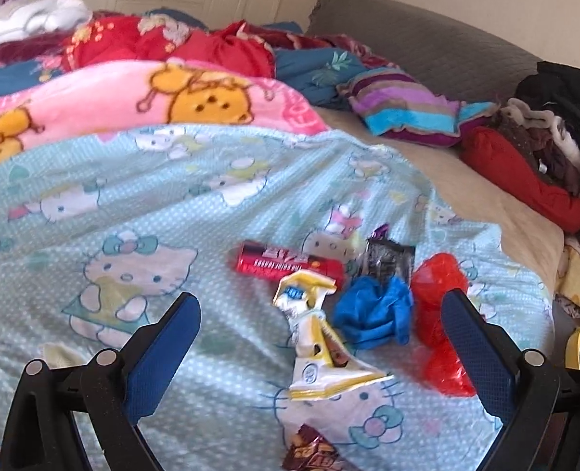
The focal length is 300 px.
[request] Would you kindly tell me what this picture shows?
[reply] Several colourful wrappers lie on a light-blue cartoon-print sheet, with a dark gripper in the foreground and patterned fabrics and cushions behind.
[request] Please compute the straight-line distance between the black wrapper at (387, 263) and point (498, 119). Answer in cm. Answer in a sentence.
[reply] The actual distance between the black wrapper at (387, 263) and point (498, 119) is close to 84.7 cm.
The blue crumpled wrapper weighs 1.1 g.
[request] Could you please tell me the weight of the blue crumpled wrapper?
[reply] 1.1 g
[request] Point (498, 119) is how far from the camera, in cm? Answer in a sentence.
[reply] The scene depth at point (498, 119) is 72.6 cm.
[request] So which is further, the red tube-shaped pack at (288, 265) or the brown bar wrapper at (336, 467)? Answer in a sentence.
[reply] For the red tube-shaped pack at (288, 265) versus the brown bar wrapper at (336, 467), the deeper object is the red tube-shaped pack.
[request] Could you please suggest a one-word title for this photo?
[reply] Wrappers
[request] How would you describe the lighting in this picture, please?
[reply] Fairly bright and even
